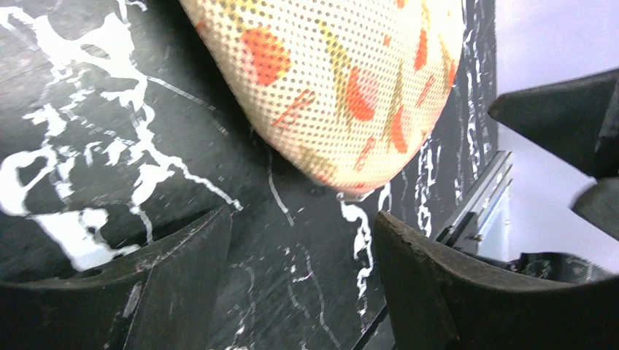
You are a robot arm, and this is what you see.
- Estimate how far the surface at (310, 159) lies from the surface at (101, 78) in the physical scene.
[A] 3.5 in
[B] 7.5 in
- [A]
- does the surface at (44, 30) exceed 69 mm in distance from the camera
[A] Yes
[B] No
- [A]
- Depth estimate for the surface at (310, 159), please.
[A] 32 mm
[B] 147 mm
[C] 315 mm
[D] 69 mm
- [B]
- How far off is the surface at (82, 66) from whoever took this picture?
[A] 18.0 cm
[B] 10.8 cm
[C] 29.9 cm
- [B]
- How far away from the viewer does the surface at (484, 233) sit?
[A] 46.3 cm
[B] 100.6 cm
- [A]
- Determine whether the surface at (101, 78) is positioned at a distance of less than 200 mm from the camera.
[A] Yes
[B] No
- [A]
